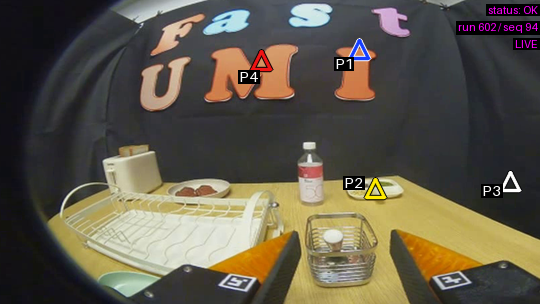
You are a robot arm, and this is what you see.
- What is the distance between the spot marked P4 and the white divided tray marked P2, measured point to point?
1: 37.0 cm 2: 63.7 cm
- 2
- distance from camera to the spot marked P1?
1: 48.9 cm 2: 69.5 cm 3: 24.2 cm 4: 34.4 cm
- 2
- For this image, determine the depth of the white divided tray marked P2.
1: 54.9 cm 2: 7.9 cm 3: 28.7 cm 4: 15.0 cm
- 1
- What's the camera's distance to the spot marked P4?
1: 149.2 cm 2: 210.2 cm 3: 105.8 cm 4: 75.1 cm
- 4
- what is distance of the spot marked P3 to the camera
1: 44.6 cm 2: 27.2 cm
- 1
